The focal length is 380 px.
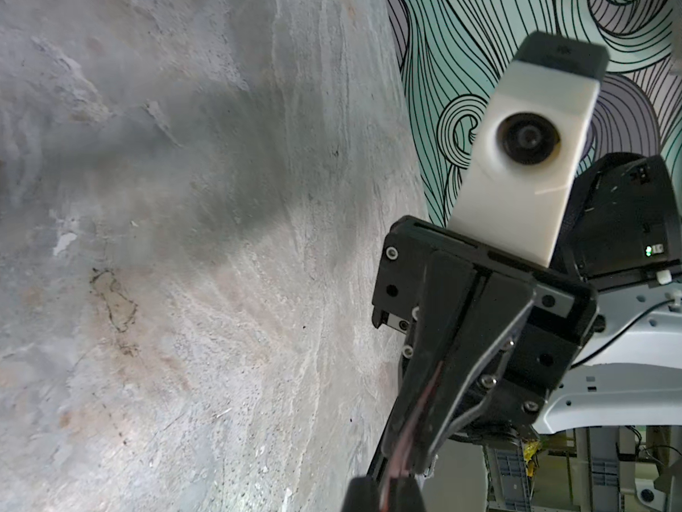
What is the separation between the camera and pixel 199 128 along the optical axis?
243 millimetres

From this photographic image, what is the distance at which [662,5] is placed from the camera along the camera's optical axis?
0.49 meters

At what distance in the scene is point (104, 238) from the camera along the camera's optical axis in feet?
0.61

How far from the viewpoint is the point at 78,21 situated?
0.19m

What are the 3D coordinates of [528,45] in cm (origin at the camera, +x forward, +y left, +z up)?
(14.0, -7.0, 7.3)

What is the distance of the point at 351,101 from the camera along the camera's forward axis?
0.43 meters

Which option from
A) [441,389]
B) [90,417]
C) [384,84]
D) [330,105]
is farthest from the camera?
[384,84]

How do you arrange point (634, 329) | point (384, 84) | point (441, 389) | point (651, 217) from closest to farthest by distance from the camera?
point (441, 389) → point (651, 217) → point (634, 329) → point (384, 84)

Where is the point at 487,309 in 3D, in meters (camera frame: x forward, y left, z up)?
(0.141, -0.057, -0.020)

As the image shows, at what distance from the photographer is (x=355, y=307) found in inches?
15.14

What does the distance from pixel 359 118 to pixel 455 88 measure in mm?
279

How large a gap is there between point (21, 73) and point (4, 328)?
0.09 meters

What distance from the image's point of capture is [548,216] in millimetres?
149

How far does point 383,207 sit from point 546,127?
348 mm

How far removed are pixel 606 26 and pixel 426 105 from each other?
274mm

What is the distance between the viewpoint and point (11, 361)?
0.498 ft

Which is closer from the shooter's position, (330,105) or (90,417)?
(90,417)

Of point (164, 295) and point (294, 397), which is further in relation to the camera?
point (294, 397)

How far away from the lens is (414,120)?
67.8cm

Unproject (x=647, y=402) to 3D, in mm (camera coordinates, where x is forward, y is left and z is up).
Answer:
(336, -300, -134)

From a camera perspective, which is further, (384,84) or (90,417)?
(384,84)

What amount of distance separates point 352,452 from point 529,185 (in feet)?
0.95

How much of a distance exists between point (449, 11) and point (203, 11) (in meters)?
0.47
